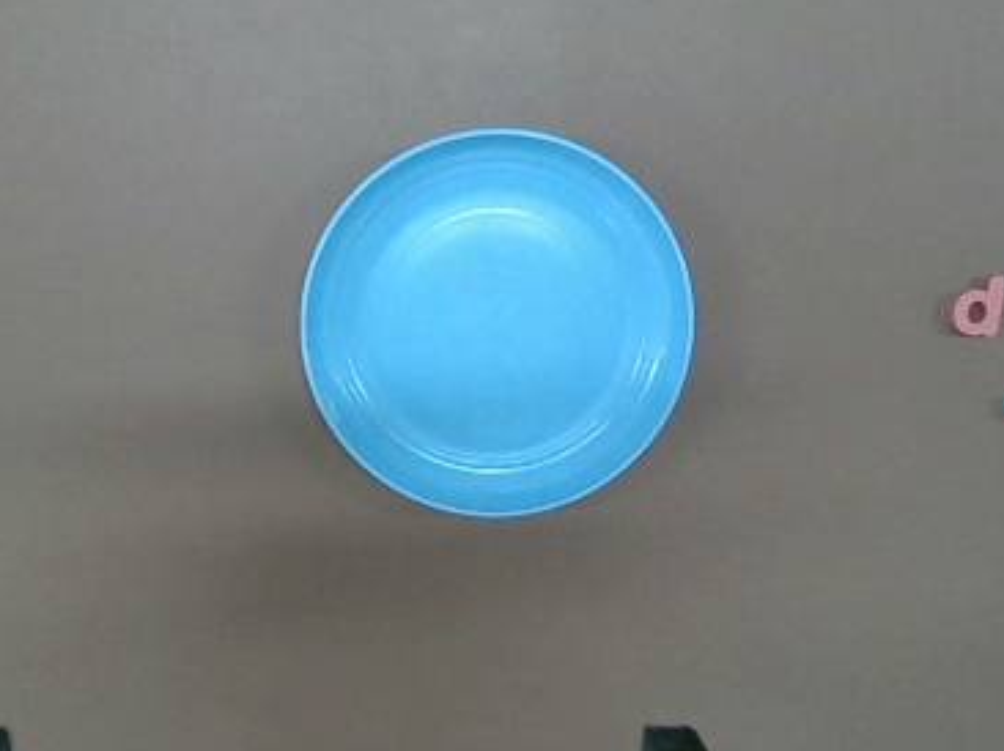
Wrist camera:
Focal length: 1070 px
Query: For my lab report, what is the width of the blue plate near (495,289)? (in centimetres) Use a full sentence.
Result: The estimated width of the blue plate near (495,289) is 19.6 centimetres.
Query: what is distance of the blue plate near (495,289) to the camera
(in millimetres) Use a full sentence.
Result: The depth of the blue plate near (495,289) is 550 millimetres.
